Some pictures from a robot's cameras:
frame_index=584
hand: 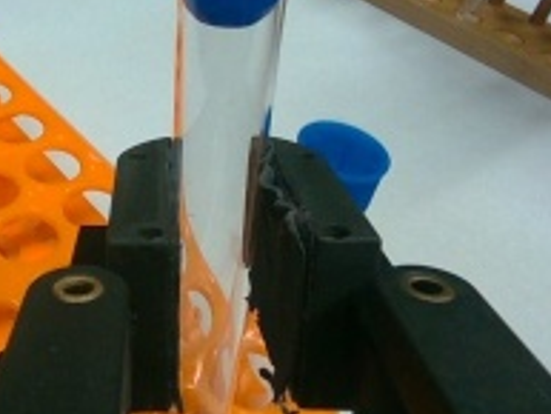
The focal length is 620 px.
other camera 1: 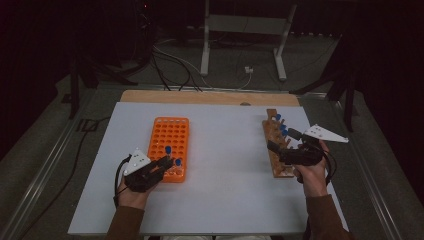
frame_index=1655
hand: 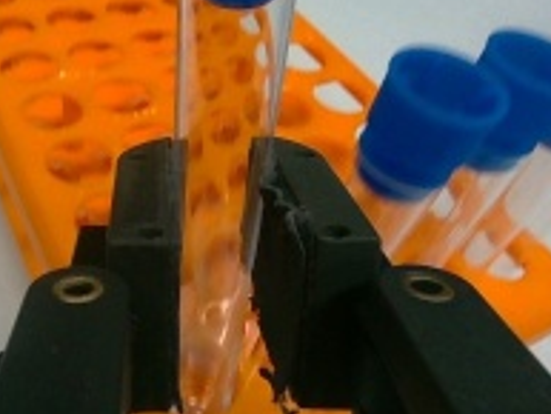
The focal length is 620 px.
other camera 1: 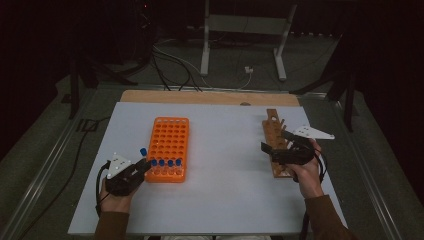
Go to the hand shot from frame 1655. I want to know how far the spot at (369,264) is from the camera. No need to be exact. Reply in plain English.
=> It's about 8 centimetres away.
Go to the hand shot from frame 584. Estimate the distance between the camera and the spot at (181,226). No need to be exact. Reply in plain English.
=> Close to 9 centimetres.
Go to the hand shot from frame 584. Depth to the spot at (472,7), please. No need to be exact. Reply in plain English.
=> Estimated at 43 centimetres.
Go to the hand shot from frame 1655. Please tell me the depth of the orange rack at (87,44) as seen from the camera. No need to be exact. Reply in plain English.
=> Its depth is about 20 centimetres.
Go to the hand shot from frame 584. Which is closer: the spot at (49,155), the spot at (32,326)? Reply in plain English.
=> That would be the spot at (32,326).
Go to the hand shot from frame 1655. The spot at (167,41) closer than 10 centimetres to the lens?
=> no
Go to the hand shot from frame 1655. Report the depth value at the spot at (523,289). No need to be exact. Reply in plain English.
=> Looks like 17 centimetres.
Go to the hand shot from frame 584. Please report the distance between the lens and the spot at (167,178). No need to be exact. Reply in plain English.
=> Roughly 9 centimetres from the viewpoint.
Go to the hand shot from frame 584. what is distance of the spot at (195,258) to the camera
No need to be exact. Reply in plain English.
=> That's 9 centimetres.
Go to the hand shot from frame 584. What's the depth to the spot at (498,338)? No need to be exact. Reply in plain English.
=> It's 7 centimetres away.
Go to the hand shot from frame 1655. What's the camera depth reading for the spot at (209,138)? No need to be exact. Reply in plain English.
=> Depth: 7 centimetres.
